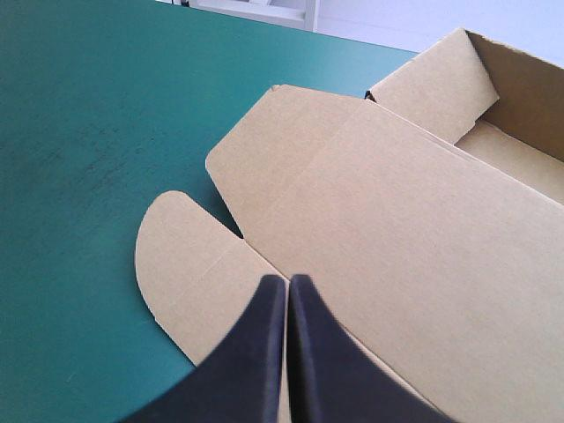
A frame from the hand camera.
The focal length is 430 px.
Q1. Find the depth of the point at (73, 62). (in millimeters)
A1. 607 millimetres from the camera.

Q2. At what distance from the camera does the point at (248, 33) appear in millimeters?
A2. Somewhere near 673 millimetres.

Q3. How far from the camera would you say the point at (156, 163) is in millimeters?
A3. That's 487 millimetres.

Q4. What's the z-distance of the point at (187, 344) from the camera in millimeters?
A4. Depth: 344 millimetres.

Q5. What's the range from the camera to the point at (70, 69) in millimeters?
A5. 596 millimetres, roughly.

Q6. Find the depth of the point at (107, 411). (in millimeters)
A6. Estimated at 320 millimetres.

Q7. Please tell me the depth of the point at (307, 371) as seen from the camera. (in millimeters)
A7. It's about 75 millimetres away.

